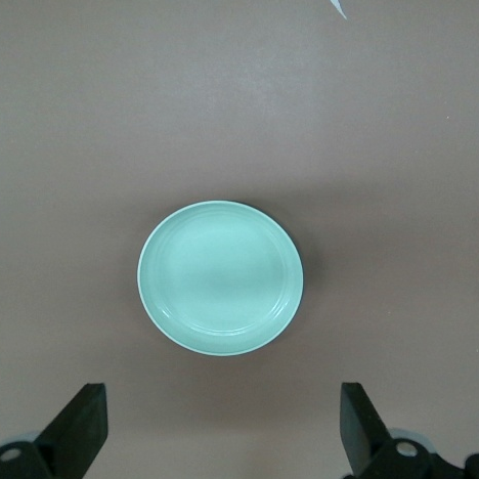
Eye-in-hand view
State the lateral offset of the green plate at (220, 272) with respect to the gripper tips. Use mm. 26 millimetres to the left
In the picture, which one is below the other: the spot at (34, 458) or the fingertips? the spot at (34, 458)
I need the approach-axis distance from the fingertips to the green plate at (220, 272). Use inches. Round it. approx. 13 inches
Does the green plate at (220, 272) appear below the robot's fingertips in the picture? no
